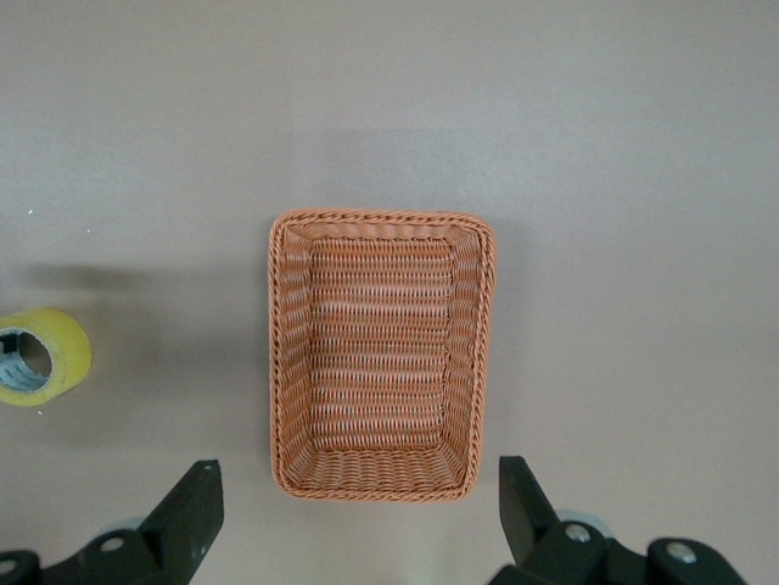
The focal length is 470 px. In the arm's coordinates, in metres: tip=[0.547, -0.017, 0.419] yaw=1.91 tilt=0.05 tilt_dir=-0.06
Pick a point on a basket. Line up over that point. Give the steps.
Basket: pixel (382, 293)
Spot straight below the gripper: (387, 287)
Error right in the picture ≈ -0.005 m
Error up in the picture ≈ -0.007 m
Picture right, in the arm's axes = (cos(yaw), sin(yaw)) = (cos(1.91), sin(1.91)) = (-0.333, 0.943)
Picture up, in the arm's axes = (-sin(yaw), cos(yaw)) = (-0.943, -0.333)
Move = error right × picture right + error up × picture up = -0.005 × (-0.333, 0.943) + (-0.007) × (-0.943, -0.333) = (0.008, -0.002) m
Target = tip + move = (0.547, -0.017) + (0.008, -0.002) = (0.555, -0.019) m
Length of the move = √(0.008² + (-0.002)²) = 0.008 m
Lined up to begin with (within 0.02 m)? 0.008 < 0.02, so yes
